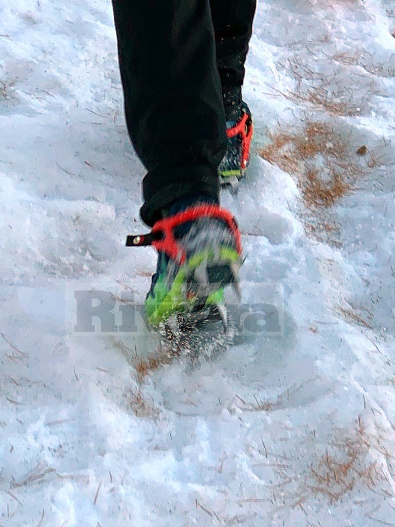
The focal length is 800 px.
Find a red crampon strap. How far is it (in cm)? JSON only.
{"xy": [183, 217], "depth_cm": 105.9}
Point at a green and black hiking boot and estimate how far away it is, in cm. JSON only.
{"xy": [192, 262], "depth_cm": 104.7}
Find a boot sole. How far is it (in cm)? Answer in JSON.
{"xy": [196, 285], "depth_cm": 106.2}
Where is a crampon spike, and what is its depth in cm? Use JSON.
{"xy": [236, 279], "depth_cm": 108.2}
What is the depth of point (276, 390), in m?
1.238
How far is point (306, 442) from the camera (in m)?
1.178
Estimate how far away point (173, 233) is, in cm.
107.0
